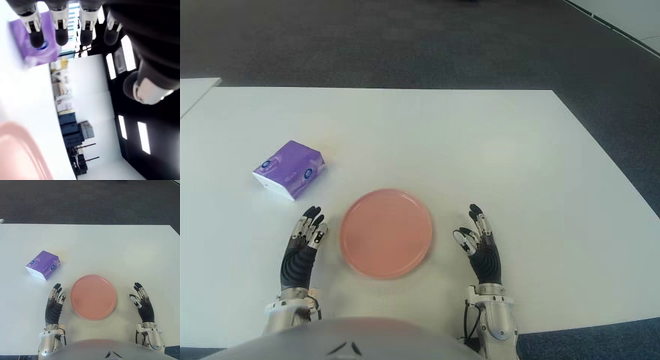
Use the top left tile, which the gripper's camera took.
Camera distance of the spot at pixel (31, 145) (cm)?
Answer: 15.8
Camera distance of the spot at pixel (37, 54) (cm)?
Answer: 26.2
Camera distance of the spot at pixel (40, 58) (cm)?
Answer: 27.2
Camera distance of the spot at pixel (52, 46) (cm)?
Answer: 26.0
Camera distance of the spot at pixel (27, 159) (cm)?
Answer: 14.8
